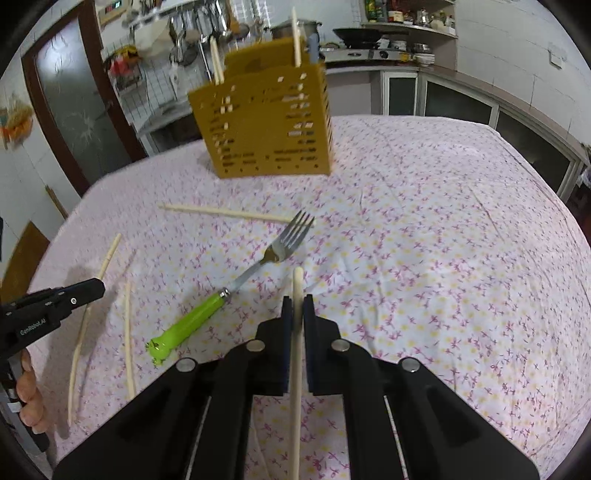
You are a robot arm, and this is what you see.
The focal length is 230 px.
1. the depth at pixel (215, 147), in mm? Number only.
252
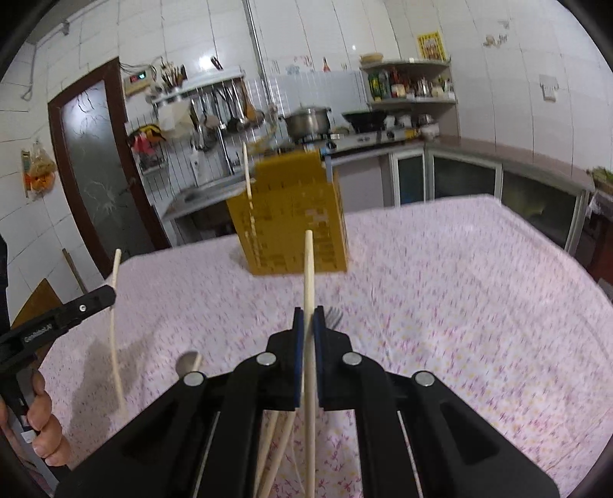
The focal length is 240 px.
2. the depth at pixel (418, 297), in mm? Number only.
256
